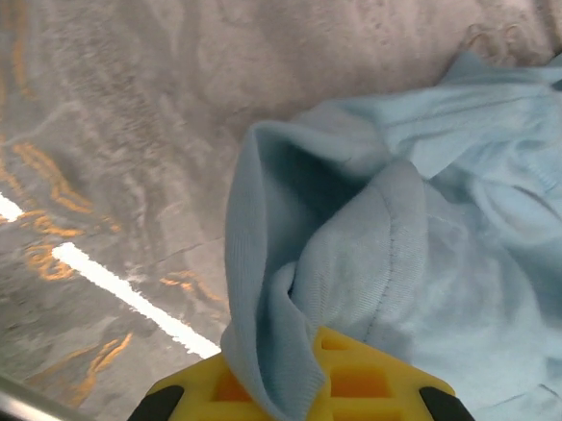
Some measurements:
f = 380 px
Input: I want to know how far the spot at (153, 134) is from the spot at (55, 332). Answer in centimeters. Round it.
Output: 10
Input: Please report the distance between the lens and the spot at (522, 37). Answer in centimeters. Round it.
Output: 21
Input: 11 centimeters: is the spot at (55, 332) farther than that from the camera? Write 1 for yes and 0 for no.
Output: 1
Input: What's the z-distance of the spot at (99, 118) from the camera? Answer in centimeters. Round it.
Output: 15
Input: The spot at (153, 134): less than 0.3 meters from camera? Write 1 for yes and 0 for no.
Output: 1
